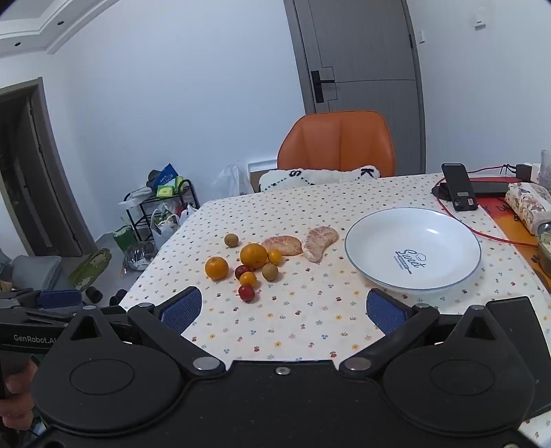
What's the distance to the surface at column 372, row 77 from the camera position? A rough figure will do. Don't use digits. fifty-nine inches
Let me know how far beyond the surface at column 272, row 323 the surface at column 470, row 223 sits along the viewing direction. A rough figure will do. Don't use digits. three inches
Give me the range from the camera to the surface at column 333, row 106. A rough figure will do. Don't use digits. sixty-five inches
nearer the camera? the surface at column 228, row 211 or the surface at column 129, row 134 the surface at column 228, row 211
